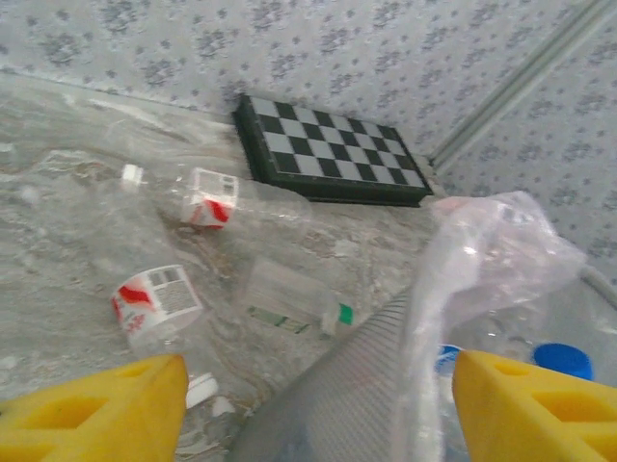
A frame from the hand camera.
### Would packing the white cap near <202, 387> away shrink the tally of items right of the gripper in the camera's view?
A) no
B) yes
A) no

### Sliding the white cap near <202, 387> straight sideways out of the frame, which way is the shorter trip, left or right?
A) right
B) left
B) left

